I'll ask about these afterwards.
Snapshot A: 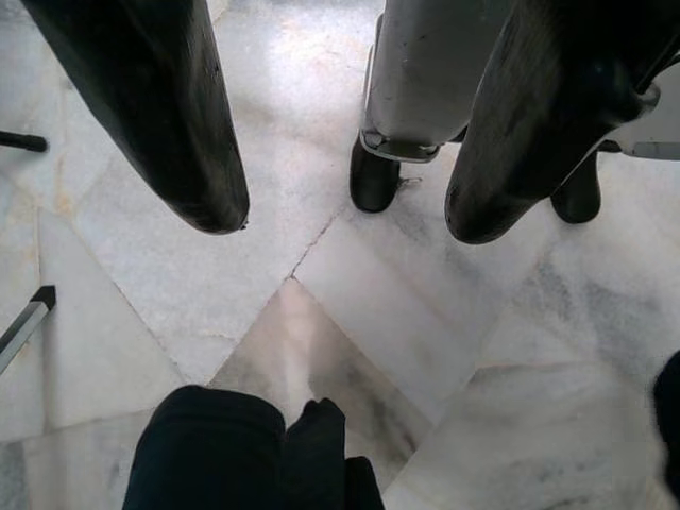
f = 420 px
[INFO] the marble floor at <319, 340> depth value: 61.0 centimeters.
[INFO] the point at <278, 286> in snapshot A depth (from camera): 61.3 centimeters.
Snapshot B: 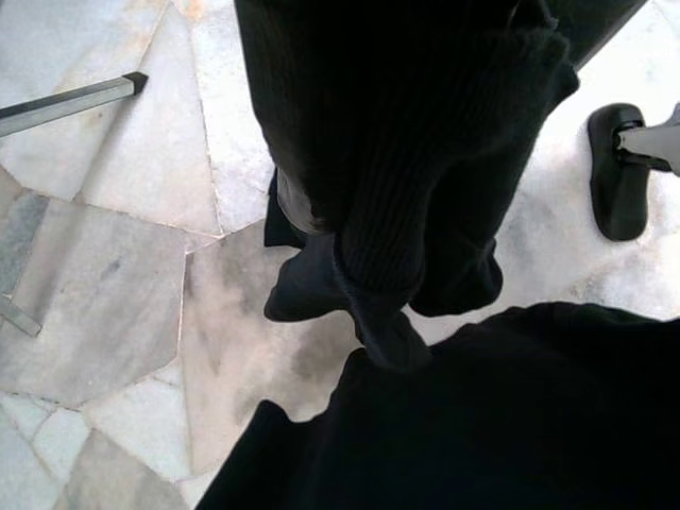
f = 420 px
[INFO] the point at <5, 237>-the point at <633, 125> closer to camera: The point at <633, 125>.
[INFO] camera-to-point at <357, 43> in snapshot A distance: 61.0 centimeters.
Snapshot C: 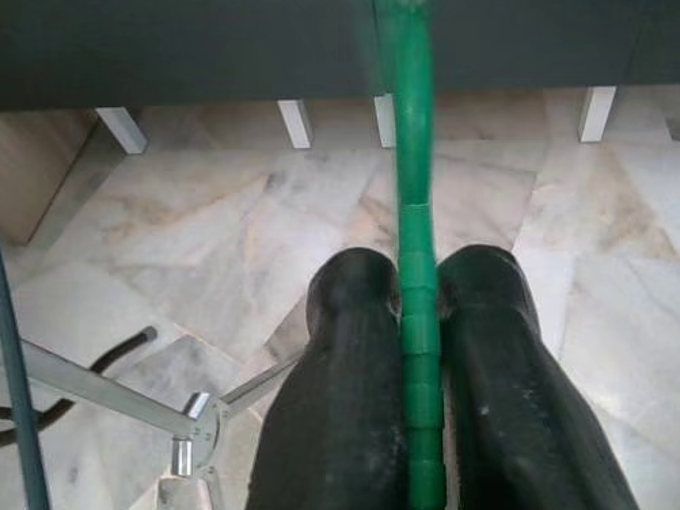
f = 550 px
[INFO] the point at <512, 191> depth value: 97.5 centimeters.
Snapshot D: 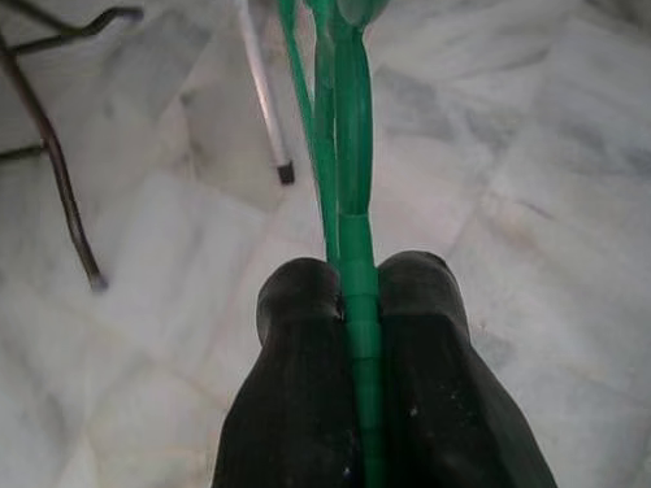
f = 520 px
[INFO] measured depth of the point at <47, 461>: 73.1 centimeters.
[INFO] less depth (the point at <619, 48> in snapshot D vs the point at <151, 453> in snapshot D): The point at <151, 453> in snapshot D.
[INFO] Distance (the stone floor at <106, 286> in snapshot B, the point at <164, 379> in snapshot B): 16.3 centimeters.
